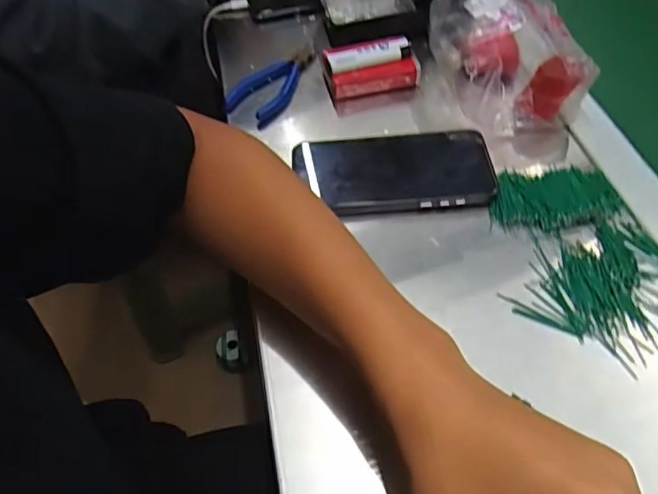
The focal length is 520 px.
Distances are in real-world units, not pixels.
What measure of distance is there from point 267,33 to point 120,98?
12.13 inches

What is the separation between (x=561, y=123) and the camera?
1.532 ft

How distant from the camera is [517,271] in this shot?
0.38 metres

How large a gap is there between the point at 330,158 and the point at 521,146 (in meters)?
0.19

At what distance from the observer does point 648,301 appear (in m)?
0.36

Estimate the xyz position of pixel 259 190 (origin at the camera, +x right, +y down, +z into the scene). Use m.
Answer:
(-0.043, -0.035, 0.327)

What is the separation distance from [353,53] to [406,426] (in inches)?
14.33

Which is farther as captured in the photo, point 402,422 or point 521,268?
point 521,268

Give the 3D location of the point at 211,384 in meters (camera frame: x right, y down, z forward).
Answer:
(-0.268, 0.314, 1.192)

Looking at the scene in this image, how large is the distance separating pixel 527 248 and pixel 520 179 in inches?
2.63

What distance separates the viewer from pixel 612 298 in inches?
14.29

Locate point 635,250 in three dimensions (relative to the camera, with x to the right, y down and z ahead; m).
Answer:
(0.226, 0.003, 0.384)

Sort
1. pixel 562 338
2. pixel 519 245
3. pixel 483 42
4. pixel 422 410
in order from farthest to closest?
pixel 483 42 → pixel 519 245 → pixel 562 338 → pixel 422 410

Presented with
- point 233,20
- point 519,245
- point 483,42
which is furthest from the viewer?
point 233,20

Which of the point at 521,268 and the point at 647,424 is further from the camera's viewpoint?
the point at 521,268

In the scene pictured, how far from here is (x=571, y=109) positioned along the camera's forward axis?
46.1 cm

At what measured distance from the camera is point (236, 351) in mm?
1110

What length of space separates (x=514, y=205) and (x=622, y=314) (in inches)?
4.29

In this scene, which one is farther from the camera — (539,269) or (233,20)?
(233,20)

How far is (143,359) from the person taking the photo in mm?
1164

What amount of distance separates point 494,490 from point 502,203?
247 mm

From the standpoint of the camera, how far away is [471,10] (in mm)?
463

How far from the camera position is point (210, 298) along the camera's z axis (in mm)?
1121
